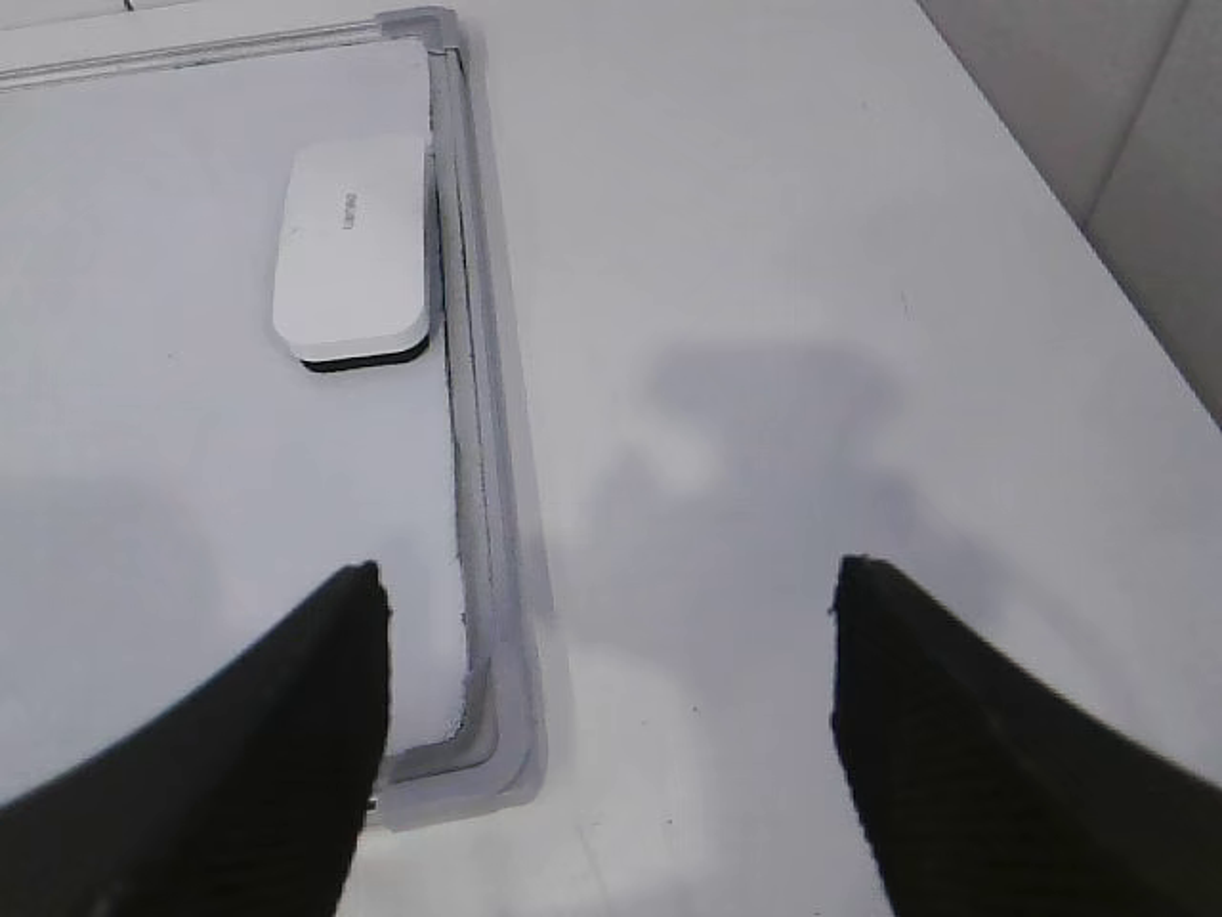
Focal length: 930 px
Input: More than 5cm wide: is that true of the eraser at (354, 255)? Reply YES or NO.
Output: YES
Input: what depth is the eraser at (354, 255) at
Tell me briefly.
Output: 39.4cm or so.
